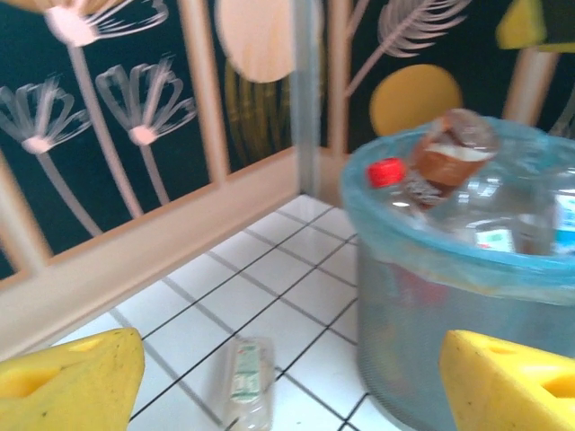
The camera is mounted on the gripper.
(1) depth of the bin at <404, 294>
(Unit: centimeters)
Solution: About 29 centimeters
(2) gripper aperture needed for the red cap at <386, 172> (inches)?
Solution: About 1 inch
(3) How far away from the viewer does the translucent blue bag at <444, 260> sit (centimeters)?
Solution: About 23 centimeters
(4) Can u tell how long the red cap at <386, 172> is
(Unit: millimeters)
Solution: About 32 millimeters
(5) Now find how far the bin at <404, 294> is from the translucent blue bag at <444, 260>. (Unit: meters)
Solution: About 0.07 meters
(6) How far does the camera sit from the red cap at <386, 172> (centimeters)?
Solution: About 30 centimeters
